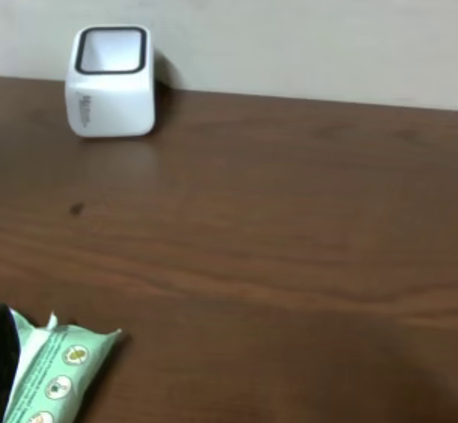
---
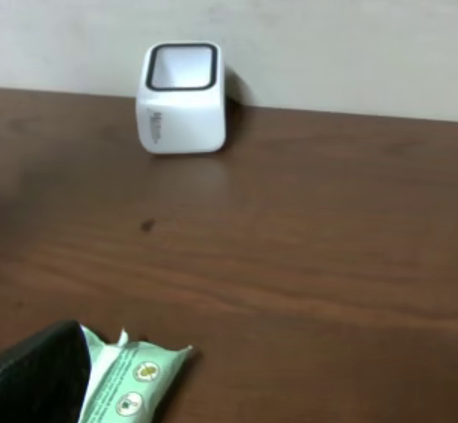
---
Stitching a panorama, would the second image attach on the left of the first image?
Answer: yes
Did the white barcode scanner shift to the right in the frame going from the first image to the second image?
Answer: yes
